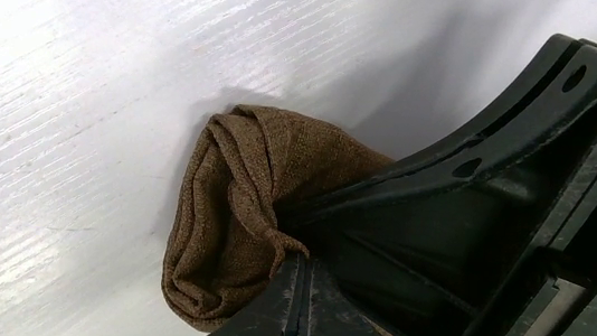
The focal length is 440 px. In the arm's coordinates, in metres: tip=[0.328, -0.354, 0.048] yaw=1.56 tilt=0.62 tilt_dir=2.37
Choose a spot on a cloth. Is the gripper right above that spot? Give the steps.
Cloth: pixel (234, 210)
Spot straight below the gripper: (300, 253)
Gap right in the picture: about -0.019 m
Gap up in the picture: about 0.016 m
Picture right, in the arm's axes = (cos(yaw), sin(yaw)) = (cos(1.56), sin(1.56)) = (0.011, 1.000)
Picture up, in the arm's axes = (-sin(yaw), cos(yaw)) = (-1.000, 0.011)
Move = gap right * picture right + gap up * picture up = -0.019 * (0.011, 1.000) + 0.016 * (-1.000, 0.011) = (-0.016, -0.019) m
New position = tip + move = (0.328, -0.354) + (-0.016, -0.019) = (0.312, -0.373) m
Length of the move = sqrt((-0.016)^2 + (-0.019)^2) = 0.025 m
Lined up (within 0.02 m)? 0.025 >= 0.02, so no
